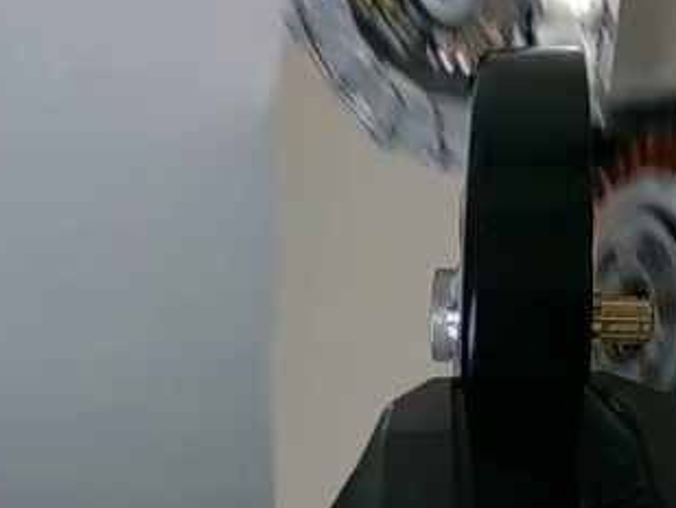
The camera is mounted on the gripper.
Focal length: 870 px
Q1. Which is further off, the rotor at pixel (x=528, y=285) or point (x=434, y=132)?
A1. point (x=434, y=132)

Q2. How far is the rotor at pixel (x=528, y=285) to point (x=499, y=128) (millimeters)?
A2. approx. 20 millimeters

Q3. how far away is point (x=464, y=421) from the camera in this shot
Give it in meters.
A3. approx. 0.081 meters

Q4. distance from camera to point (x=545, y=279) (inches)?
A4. approx. 3.5 inches

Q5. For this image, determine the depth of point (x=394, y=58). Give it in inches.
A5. approx. 8.0 inches

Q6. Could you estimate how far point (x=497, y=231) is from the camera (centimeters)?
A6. approx. 9.1 centimeters

